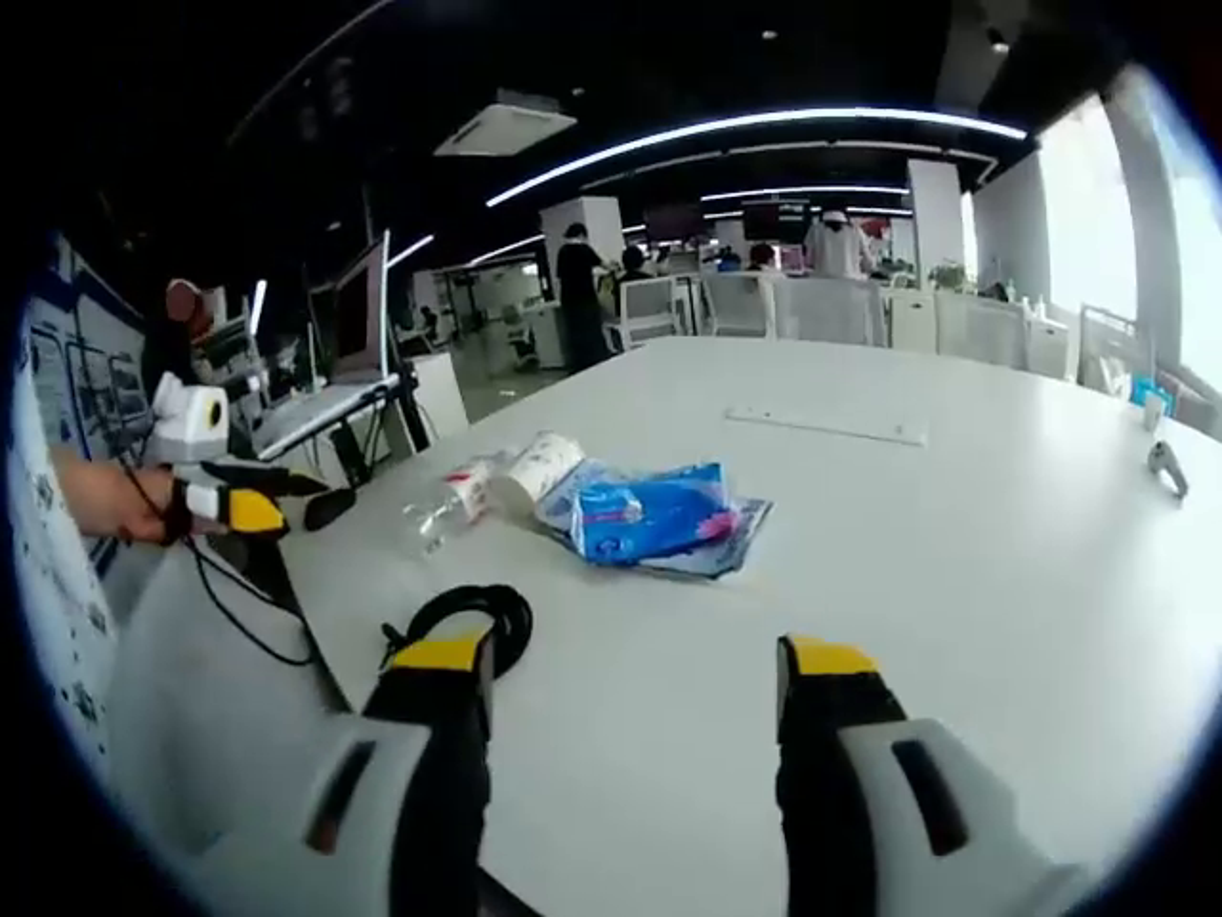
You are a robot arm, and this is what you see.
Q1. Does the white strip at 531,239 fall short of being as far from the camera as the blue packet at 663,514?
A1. No.

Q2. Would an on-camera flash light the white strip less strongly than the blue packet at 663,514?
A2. Yes.

